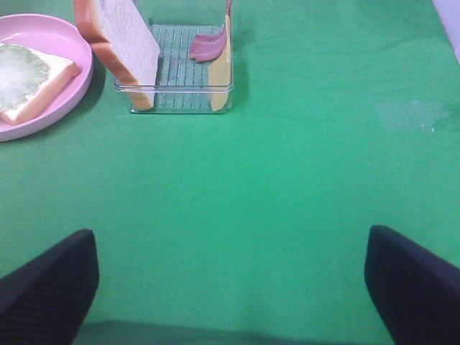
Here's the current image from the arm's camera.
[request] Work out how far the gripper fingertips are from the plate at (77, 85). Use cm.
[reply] 38.8 cm
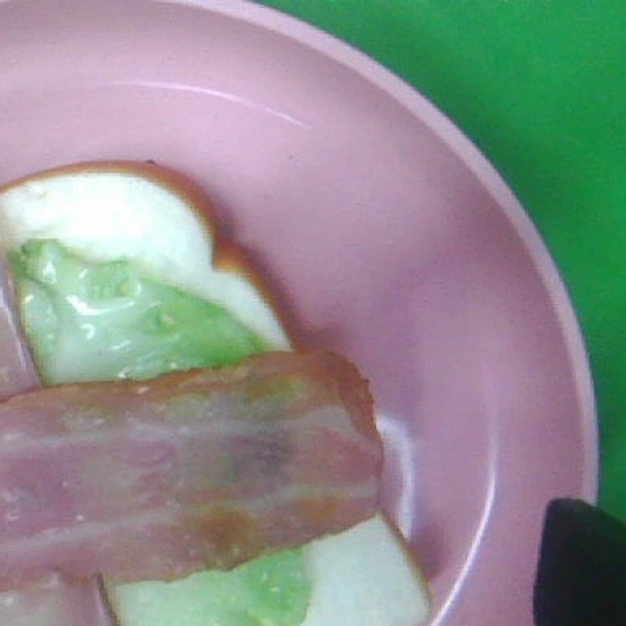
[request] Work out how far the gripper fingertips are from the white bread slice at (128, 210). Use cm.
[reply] 7.9 cm
